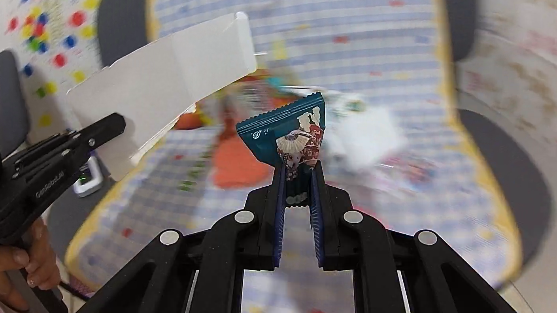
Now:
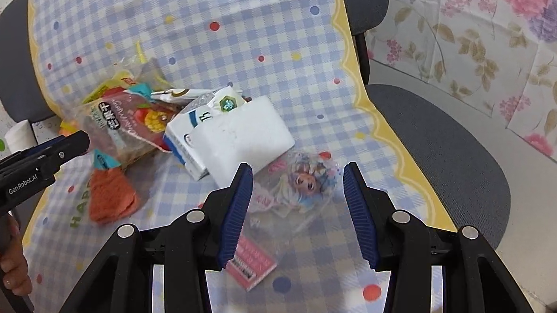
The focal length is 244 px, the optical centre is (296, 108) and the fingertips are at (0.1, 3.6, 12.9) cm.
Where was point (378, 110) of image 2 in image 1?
[468, 131]
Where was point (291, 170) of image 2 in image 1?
[407, 165]
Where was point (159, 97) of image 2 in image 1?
[291, 90]
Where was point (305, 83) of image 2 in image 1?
[408, 100]
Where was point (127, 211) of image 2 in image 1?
[259, 181]
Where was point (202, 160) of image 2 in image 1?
[344, 147]
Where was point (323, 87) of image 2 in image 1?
[422, 105]
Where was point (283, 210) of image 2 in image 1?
[398, 194]
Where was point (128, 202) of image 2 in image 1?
[260, 173]
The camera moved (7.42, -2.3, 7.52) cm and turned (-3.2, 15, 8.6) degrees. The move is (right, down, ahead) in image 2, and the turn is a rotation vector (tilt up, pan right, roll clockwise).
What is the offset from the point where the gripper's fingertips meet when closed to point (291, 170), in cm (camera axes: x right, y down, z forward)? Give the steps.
In image 1: (407, 165)
Lens distortion: too large to triangulate
Depth by eye ≈ 23.7 cm
Right of the camera ≈ -0.4 cm
Down from the camera ≈ 6.2 cm
From the fingertips = (right, down, depth) - fingertips = (-0.4, 6.2, 23.7) - (0.1, 3.6, 12.9) = (-0.5, 2.6, 10.8) cm
Would the fingertips close on that exact spot? no
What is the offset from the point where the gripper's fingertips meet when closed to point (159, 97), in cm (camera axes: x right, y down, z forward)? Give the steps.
In image 1: (291, 90)
Lens distortion: too large to triangulate
Depth by eye ≈ 27.8 cm
Right of the camera ≈ -17.7 cm
Down from the camera ≈ -1.5 cm
From the fingertips = (right, down, depth) - fingertips = (-17.7, -1.5, 27.8) - (0.1, 3.6, 12.9) = (-17.8, -5.1, 14.9) cm
Would the fingertips close on that exact spot? no
